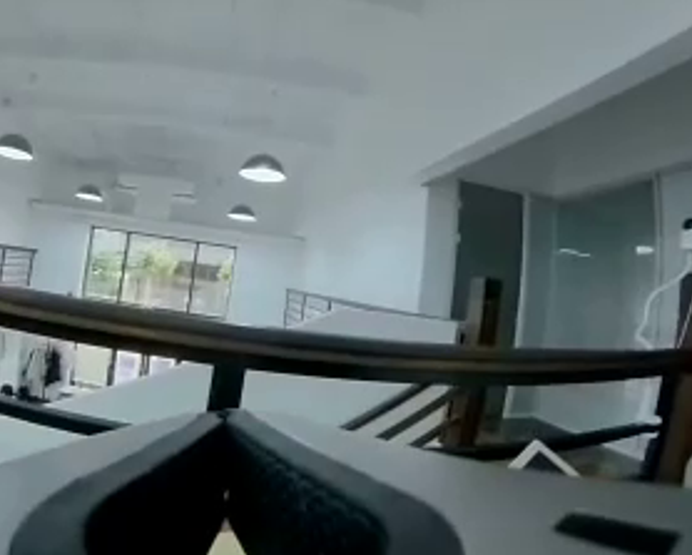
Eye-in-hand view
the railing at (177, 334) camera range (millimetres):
599
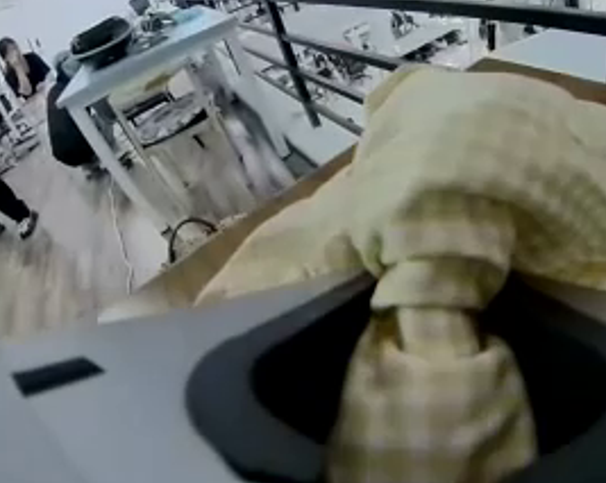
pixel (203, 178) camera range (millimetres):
2002
